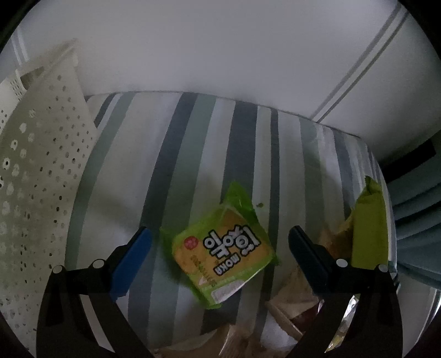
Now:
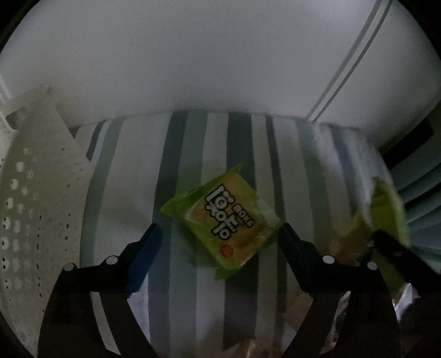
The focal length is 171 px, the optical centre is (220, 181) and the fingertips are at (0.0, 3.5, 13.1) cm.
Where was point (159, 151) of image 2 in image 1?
[161, 135]
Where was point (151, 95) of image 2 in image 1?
[165, 72]
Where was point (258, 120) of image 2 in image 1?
[264, 113]
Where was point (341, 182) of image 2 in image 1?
[337, 186]
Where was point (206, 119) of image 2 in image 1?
[213, 106]
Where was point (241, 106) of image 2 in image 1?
[249, 96]
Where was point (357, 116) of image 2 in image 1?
[361, 123]
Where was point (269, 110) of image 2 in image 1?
[276, 104]
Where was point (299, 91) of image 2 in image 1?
[307, 88]
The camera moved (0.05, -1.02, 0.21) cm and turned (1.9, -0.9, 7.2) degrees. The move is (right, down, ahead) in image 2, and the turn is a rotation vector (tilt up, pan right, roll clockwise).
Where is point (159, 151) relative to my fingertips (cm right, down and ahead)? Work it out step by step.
Same point in image 1: (161, 135)
Lens distortion: small
With the camera's turn undone = (161, 135) rotated by (-1.9, 0.9, -7.2) degrees = (160, 149)
Parallax in y = 149 − 151 = -2 px, too small to triangulate
Depth ≈ 15.1 cm
Right of the camera ≈ -5.7 cm
Down from the camera ≈ -2.8 cm
Offset = (right, down, depth) − fingertips = (-5.7, -2.8, 15.1) − (0.0, 3.5, 13.1) = (-5.7, -6.3, 2.0) cm
Between the fingers? no
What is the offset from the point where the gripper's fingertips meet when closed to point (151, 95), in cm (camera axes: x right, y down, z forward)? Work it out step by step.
Same point in image 1: (165, 72)
Lens distortion: too large to triangulate
Depth ≈ 14.0 cm
Right of the camera ≈ -6.6 cm
Down from the camera ≈ -8.3 cm
Offset = (right, down, depth) − fingertips = (-6.6, -8.3, 14.0) − (0.0, 3.5, 13.1) = (-6.6, -11.8, 0.9) cm
Between the fingers? no
